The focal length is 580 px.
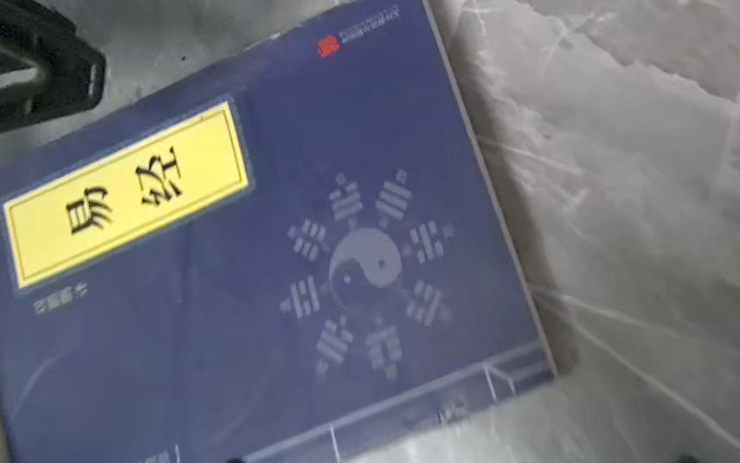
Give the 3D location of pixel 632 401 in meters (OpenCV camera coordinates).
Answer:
(0.071, 0.042, 0.155)

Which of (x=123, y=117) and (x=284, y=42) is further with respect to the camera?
(x=123, y=117)

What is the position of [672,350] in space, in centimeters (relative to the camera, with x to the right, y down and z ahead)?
(8.2, 3.0, 15.2)

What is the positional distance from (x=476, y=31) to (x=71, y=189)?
0.16 metres

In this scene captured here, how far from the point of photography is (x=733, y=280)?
148mm

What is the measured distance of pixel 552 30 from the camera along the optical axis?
0.601 ft

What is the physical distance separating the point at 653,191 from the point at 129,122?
187 millimetres

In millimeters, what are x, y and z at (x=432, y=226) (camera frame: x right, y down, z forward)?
(20, -2, 180)

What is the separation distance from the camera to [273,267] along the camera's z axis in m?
0.20

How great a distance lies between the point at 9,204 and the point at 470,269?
17.8 centimetres

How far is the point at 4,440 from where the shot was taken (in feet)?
0.75

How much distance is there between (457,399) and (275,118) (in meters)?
0.11

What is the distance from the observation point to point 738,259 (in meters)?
0.15

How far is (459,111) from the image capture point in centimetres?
18.1

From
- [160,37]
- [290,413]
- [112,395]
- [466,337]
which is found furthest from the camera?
[160,37]

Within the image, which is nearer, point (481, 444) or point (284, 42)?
point (481, 444)

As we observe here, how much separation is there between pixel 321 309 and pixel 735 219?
0.12 meters

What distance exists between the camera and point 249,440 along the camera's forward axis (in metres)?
0.20

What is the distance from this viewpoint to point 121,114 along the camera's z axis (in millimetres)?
232

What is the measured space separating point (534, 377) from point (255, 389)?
3.48 inches

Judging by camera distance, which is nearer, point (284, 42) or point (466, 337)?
point (466, 337)

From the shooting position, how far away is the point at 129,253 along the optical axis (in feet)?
0.74

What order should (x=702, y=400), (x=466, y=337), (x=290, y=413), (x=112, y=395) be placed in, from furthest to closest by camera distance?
(x=112, y=395)
(x=290, y=413)
(x=466, y=337)
(x=702, y=400)
